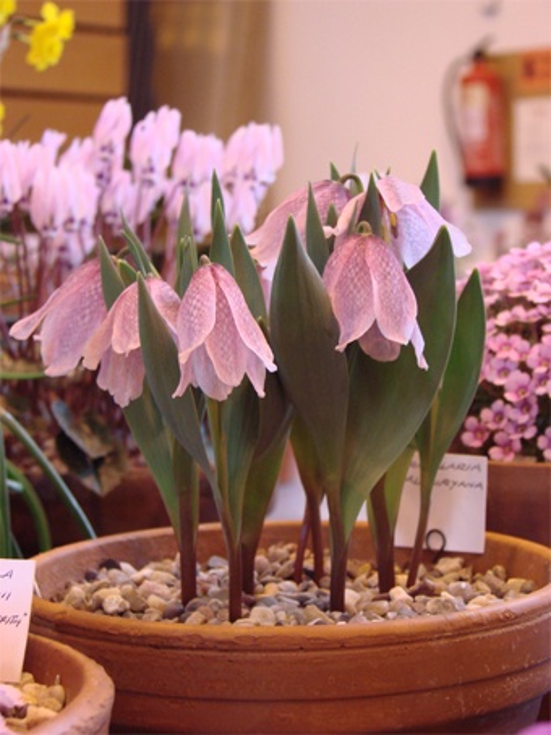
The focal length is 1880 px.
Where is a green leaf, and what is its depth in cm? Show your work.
Location: (399, 382)
Opposite edges: (347, 531), (448, 237)
Size in the image = sqrt((448 - 347)**2 + (531 - 237)**2) = 311 px
Actual size ~ 9.7 cm
Depth = focal length * actual size / size in the image = 1880 * 9.7 / 311 = 58.6 cm
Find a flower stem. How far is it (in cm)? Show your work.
Location: (383, 538)
Opposite edges: (378, 483), (388, 590)
Size in the image = sqrt((388 - 378)**2 + (590 - 483)**2) = 107 px
Actual size ~ 3.6 cm
Depth = focal length * actual size / size in the image = 1880 * 3.6 / 107 = 63.3 cm
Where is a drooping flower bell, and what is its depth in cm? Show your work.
Location: (219, 337)
Opposite edges: (203, 264), (229, 394)
Size in the image = sqrt((229 - 203)**2 + (394 - 264)**2) = 133 px
Actual size ~ 3.8 cm
Depth = focal length * actual size / size in the image = 1880 * 3.8 / 133 = 53.7 cm
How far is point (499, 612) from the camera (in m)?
0.563
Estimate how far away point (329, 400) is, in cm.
57.3
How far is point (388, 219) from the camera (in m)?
0.596
